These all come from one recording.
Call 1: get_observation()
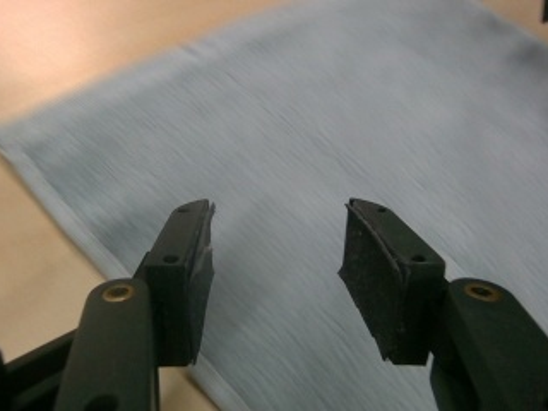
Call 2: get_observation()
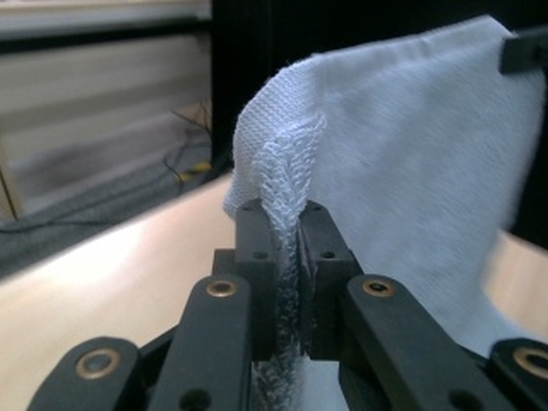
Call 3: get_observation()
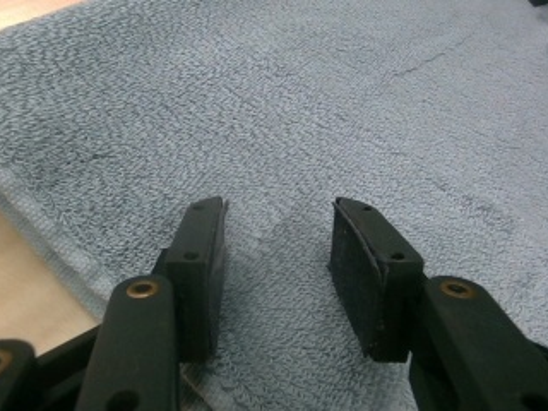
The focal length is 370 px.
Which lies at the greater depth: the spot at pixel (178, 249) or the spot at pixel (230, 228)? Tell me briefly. The more distant is the spot at pixel (230, 228).
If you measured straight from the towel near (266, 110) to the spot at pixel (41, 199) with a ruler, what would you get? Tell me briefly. ~3.5 inches
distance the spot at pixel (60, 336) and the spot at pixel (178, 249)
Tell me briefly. It comes to 2.2 inches.
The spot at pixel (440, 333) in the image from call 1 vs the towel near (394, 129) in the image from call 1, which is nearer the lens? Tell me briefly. the spot at pixel (440, 333) in the image from call 1
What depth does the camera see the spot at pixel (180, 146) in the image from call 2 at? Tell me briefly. It's about 80.6 inches away.
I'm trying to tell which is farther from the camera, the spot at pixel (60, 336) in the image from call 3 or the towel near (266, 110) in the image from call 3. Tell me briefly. Farther: the towel near (266, 110) in the image from call 3
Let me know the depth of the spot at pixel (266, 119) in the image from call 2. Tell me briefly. 4.4 inches or so.
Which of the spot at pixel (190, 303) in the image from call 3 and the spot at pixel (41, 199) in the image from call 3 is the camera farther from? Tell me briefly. It would be the spot at pixel (41, 199) in the image from call 3.
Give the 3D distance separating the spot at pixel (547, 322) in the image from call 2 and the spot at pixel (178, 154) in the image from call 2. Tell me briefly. It's about 70.4 inches.
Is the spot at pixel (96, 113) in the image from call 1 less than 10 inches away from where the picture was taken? Yes.
